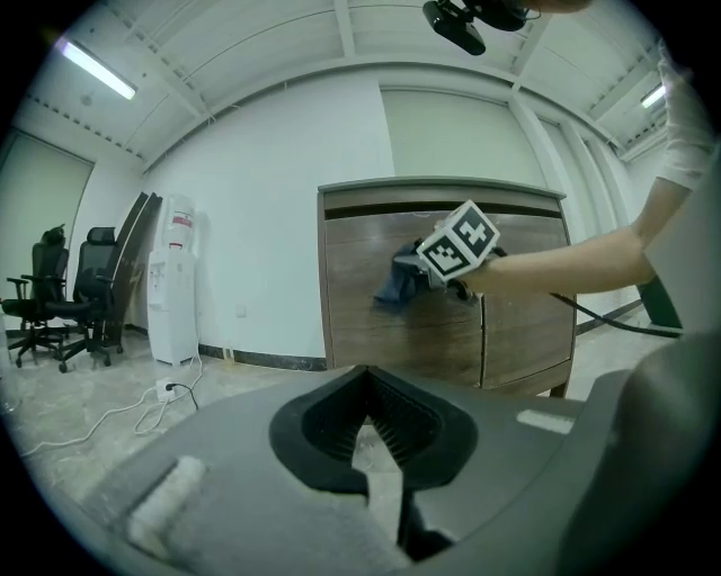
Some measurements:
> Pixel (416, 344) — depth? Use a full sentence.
The picture puts pixel (416, 344) at a depth of 35.4 centimetres.
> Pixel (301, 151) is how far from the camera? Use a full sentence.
In camera coordinates, pixel (301, 151) has a depth of 97.9 centimetres.
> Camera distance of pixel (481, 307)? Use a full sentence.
Pixel (481, 307) is at a depth of 34.1 centimetres.
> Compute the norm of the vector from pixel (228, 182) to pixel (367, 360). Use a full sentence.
Measured point to point, pixel (228, 182) and pixel (367, 360) are 160.1 centimetres apart.
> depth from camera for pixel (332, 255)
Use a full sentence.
Pixel (332, 255) is at a depth of 37.9 centimetres.
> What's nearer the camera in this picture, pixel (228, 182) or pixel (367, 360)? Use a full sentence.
Comparing pixel (228, 182) and pixel (367, 360), the smaller distance from the camera belongs to pixel (367, 360).
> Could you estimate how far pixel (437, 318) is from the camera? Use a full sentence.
The distance between the lens and pixel (437, 318) is 35.1 centimetres.
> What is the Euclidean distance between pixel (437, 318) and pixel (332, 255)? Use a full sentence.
The Euclidean distance from pixel (437, 318) to pixel (332, 255) measures 27.4 centimetres.
